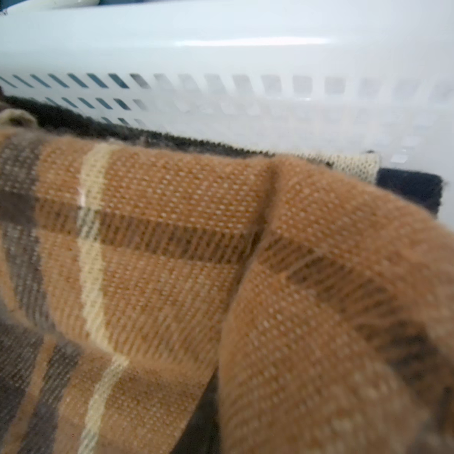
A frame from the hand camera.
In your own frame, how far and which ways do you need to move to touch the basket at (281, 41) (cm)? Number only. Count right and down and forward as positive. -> (+0.5, -10.0, +3.2)
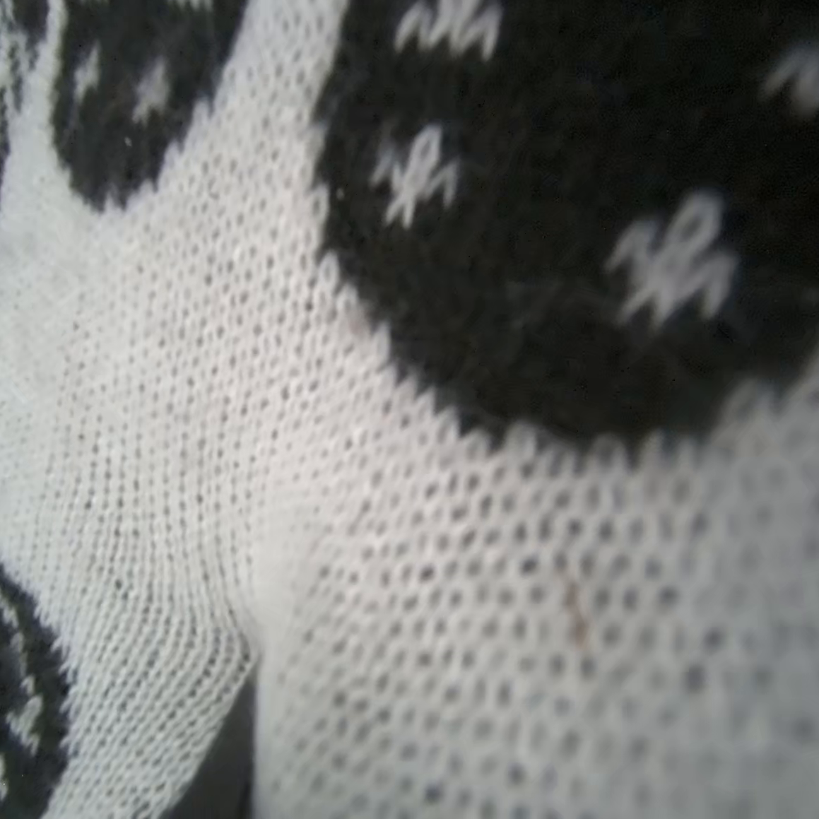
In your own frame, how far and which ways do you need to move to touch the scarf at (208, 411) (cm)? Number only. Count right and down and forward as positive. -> (-2.6, -5.0, +0.7)
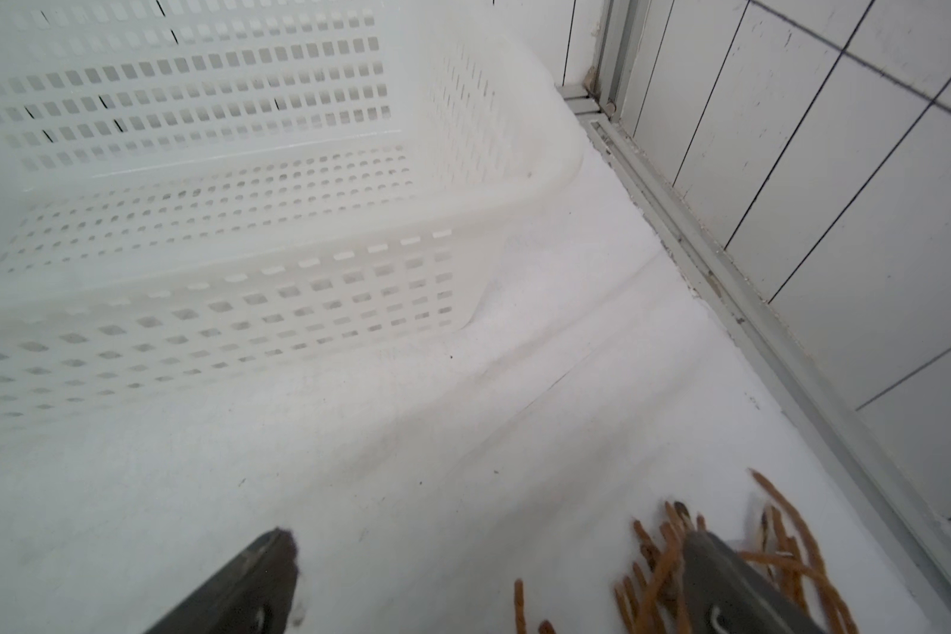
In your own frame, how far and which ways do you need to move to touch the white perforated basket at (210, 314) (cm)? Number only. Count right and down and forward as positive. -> (-10.6, -2.5, +7.1)
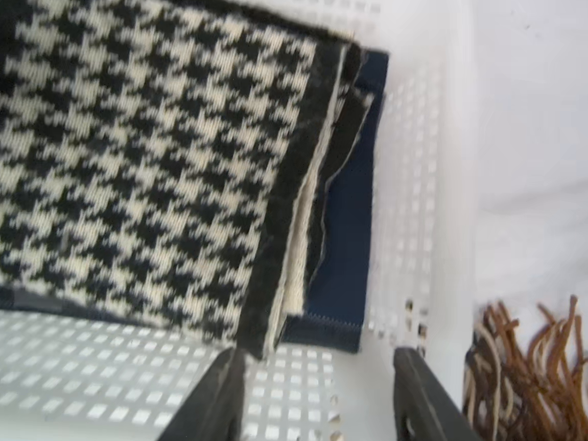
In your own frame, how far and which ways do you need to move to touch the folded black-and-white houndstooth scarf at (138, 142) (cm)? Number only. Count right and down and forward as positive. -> (-11.6, -0.8, +13.5)
